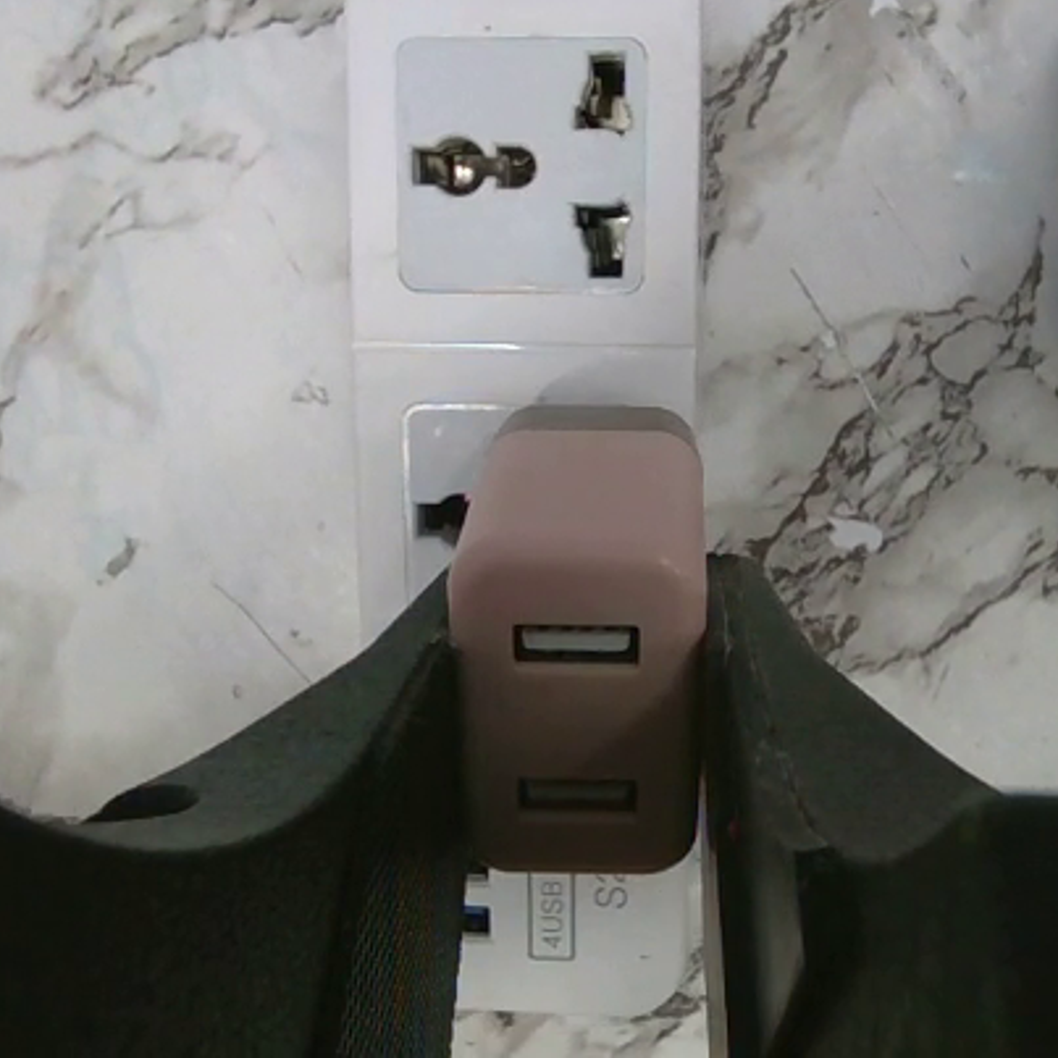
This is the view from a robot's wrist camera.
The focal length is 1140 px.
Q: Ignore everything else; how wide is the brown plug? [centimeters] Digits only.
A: 2.4
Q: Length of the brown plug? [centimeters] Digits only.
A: 5.3
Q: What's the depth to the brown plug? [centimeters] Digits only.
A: 11.0
